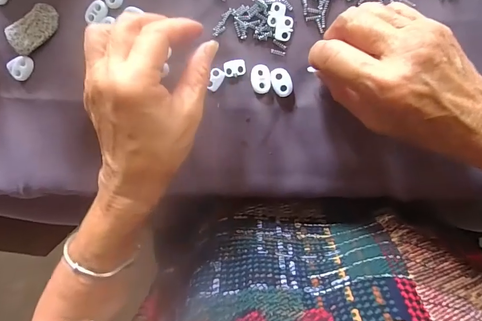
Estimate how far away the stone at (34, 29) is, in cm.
27.8
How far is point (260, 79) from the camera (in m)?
0.259
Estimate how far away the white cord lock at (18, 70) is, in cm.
28.6
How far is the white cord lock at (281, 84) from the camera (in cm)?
26.2
